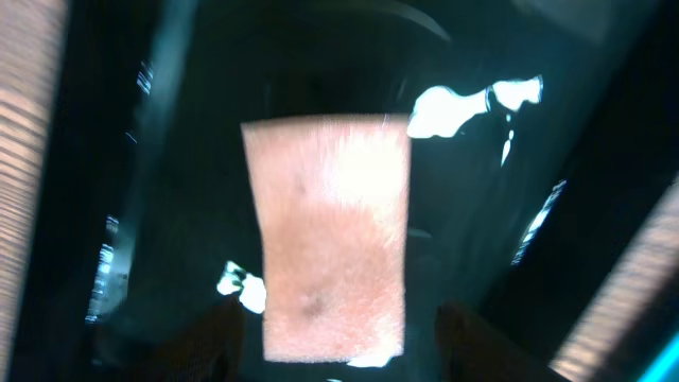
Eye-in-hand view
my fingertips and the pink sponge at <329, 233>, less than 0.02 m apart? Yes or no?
no

